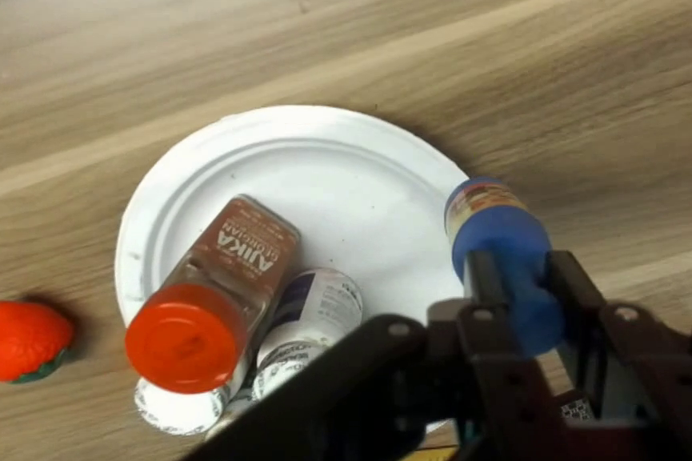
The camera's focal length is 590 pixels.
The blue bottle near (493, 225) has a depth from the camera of 0.18 m.
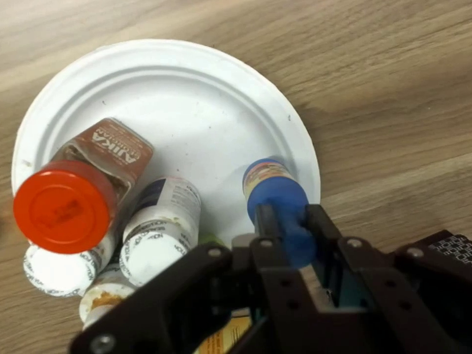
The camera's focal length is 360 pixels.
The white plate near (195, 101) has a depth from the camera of 0.25 m.
